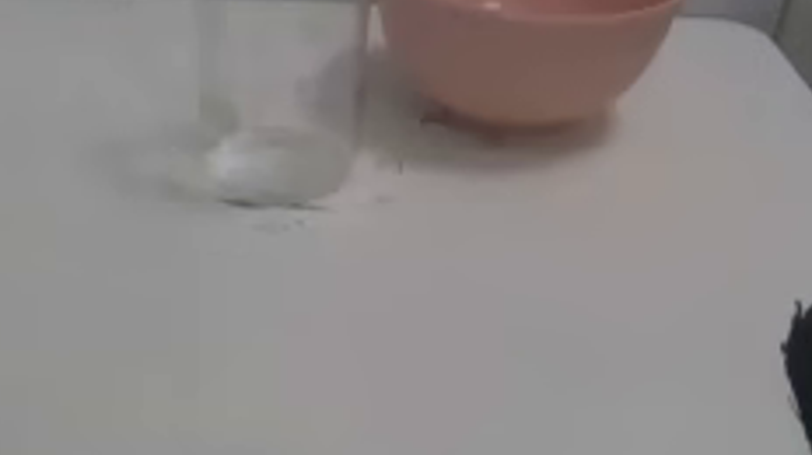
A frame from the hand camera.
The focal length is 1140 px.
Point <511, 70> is 48 millimetres above the table.
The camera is 256 millimetres above the table.
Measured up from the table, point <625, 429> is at 0 millimetres.
